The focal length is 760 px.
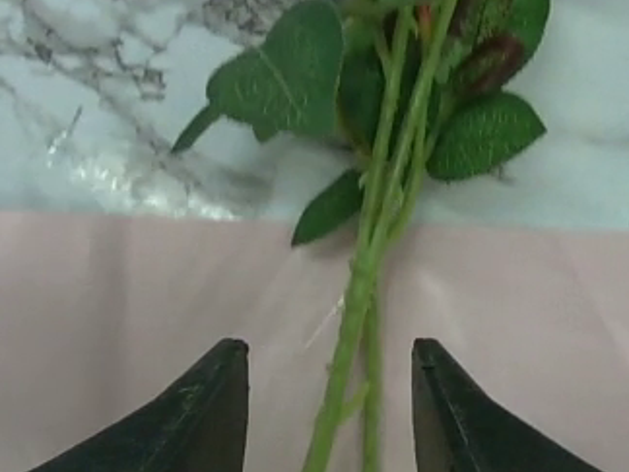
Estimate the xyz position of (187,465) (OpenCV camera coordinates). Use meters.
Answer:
(-0.016, 0.029, 0.097)

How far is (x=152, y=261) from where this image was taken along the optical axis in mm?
260

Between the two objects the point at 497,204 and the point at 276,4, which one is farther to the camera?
the point at 276,4

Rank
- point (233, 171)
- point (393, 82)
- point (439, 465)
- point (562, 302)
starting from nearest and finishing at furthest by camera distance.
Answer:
point (439, 465), point (393, 82), point (562, 302), point (233, 171)

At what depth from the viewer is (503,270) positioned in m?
0.246

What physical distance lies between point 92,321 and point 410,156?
0.120 meters

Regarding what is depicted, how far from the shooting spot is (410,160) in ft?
0.750

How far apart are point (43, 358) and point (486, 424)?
199mm

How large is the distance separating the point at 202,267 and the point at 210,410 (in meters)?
0.149

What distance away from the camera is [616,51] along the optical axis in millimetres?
253

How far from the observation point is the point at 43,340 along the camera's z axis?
261 millimetres

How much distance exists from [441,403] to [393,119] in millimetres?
132

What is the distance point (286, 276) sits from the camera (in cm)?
25.3

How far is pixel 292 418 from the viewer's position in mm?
245

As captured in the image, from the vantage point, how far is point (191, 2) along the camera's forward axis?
27.4 centimetres

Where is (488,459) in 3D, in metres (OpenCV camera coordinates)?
(0.020, 0.026, 0.085)

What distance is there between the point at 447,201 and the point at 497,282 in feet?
0.104

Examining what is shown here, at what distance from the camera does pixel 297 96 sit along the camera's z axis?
0.191 m

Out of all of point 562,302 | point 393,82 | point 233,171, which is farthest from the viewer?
point 233,171

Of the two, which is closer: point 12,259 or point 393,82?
point 393,82

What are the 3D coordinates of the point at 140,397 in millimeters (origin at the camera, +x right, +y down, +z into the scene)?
(-57, 53, 254)

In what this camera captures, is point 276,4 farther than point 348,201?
Yes

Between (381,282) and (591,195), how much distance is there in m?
0.075
